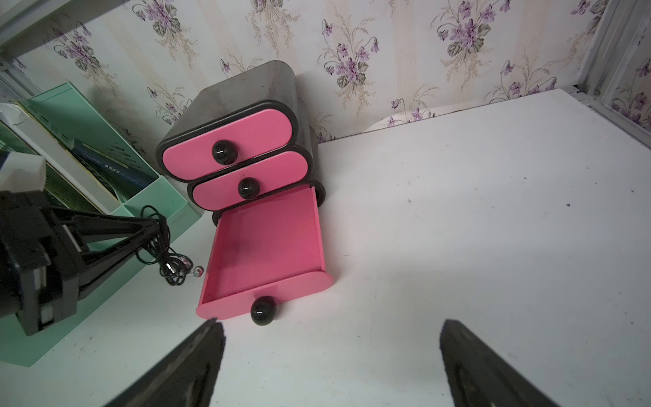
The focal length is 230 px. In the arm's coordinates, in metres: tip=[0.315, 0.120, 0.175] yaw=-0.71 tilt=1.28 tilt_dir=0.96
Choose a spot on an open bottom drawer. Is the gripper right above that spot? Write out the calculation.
Open bottom drawer: pixel (268, 243)
Spot straight below the gripper: (384, 400)
Gap right in the image ≈ -0.150 m
Gap up in the image ≈ 0.186 m
Image right, in the arm's axes = (cos(yaw), sin(yaw)) = (cos(-0.71), sin(-0.71)) = (0.758, -0.652)
Image up, in the arm's axes = (-sin(yaw), cos(yaw)) = (0.652, 0.758)
Move = gap right · image right + gap up · image up = -0.150 · (0.758, -0.652) + 0.186 · (0.652, 0.758) = (0.008, 0.239) m
Goal = tip + move = (0.315, 0.120) + (0.008, 0.239) = (0.323, 0.359) m
Length of the move = √(0.008² + 0.239²) = 0.239 m
Lined up (within 0.02 m)? 0.239 ≥ 0.02, so no
